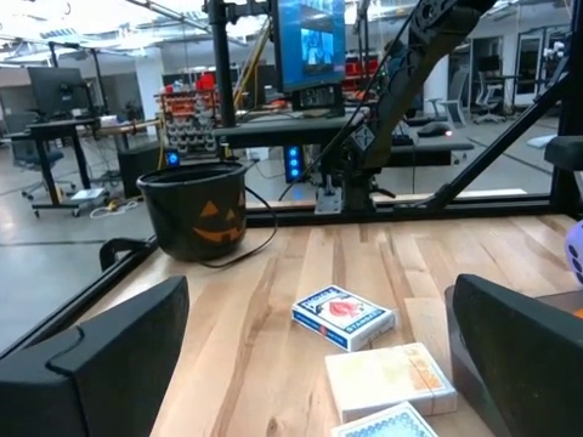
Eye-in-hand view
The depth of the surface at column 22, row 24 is 473.7cm.
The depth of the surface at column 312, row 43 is 118.9cm.
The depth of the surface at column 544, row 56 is 455.4cm.
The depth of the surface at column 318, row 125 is 119.6cm.
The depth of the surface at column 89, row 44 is 482.5cm.
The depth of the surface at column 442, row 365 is 35.5cm.
